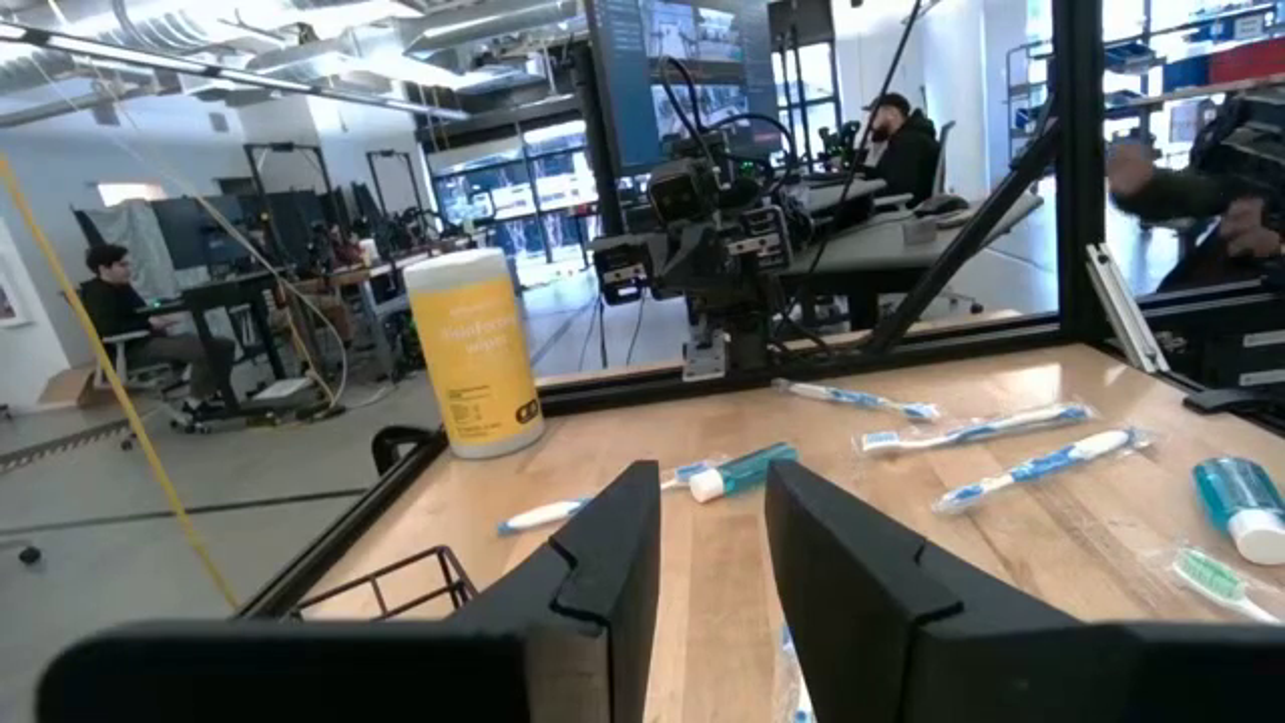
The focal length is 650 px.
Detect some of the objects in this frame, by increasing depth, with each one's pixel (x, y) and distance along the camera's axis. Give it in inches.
- blue and white toothbrush: [1093, 448], 18.6 in
- blue and white toothbrush: [1055, 414], 20.9 in
- blue and white toothbrush: [916, 412], 23.3 in
- yellow wipes canister: [464, 310], 25.7 in
- large monitor: [725, 45], 55.3 in
- large monitor: [193, 239], 171.8 in
- office chair: [161, 378], 183.2 in
- cardboard box: [69, 388], 198.9 in

